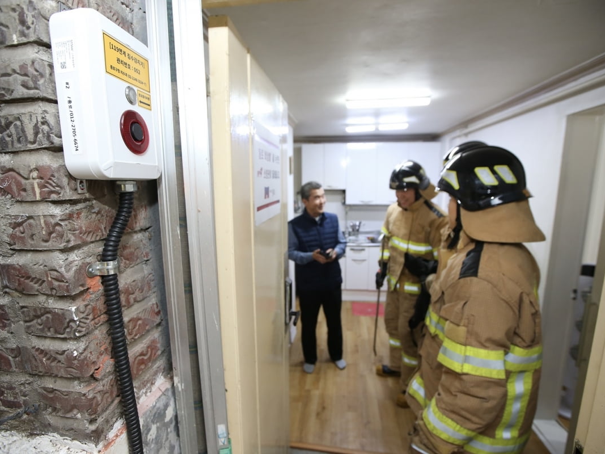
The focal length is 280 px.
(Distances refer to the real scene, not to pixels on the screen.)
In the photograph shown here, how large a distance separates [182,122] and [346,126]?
3.04 metres

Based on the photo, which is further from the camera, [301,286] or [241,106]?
[301,286]

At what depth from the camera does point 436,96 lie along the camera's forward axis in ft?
6.73

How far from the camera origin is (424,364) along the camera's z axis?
123 cm

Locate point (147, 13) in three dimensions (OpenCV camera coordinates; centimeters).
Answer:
(-29, -39, 53)

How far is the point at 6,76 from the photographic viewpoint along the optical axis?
421mm

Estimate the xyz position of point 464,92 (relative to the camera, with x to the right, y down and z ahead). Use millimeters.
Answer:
(1143, -947, 1958)

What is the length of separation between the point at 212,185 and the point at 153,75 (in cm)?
22

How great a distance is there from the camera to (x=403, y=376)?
2123 mm

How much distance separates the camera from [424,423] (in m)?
1.01

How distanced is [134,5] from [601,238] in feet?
6.06

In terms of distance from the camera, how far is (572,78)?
151cm

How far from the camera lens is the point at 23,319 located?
48 centimetres

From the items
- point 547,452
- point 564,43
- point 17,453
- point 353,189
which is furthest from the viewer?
point 353,189

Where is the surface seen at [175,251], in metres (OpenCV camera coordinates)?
(-0.26, 0.05, 0.59)

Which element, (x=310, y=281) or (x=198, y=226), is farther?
(x=310, y=281)

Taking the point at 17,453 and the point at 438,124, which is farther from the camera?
the point at 438,124

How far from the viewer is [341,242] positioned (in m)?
2.40

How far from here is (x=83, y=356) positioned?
0.47 meters

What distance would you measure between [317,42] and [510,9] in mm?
703

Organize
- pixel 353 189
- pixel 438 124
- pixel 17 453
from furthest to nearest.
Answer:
pixel 353 189
pixel 438 124
pixel 17 453

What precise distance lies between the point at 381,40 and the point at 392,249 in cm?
145

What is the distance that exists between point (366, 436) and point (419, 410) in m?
0.84
